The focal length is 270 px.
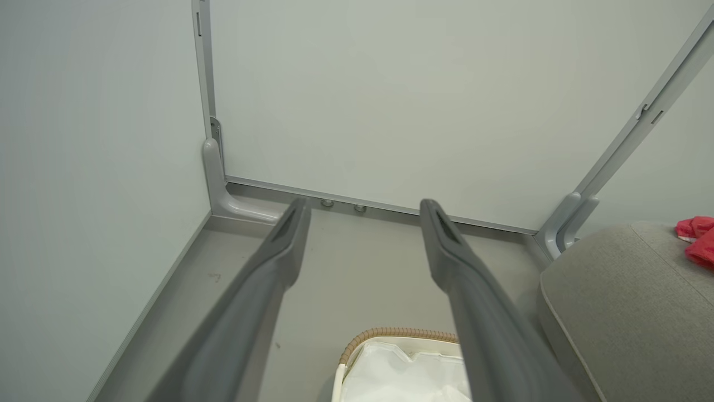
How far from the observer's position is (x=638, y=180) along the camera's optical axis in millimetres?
721

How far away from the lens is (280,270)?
0.254ft

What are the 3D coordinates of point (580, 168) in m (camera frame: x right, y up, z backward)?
(0.589, 0.059, -0.702)

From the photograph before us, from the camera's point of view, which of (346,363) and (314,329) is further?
(314,329)

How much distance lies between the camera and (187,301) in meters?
0.519

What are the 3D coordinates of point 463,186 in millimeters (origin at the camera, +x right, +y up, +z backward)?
(287, 12, -735)

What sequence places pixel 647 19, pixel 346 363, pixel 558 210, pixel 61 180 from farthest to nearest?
1. pixel 558 210
2. pixel 647 19
3. pixel 346 363
4. pixel 61 180

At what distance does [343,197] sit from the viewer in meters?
0.755

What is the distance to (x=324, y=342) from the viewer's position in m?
0.516

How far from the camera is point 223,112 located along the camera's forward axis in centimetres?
60.8

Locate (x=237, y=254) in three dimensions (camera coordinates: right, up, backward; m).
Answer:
(-0.280, -0.147, -0.628)

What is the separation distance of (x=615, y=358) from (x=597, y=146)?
496 millimetres

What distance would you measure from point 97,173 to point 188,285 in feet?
1.134

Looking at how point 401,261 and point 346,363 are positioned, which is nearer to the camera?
point 346,363

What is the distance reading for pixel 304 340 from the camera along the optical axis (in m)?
0.510

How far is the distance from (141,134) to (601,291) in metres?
0.759

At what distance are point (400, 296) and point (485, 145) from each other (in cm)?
41.7

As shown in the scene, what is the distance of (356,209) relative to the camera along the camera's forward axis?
84.0 cm

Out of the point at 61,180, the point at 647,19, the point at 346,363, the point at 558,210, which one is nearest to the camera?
the point at 61,180

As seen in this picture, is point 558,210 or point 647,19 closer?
point 647,19

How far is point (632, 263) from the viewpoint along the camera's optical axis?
434mm

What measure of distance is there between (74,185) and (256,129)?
1.334 ft

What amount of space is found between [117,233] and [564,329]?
761 millimetres
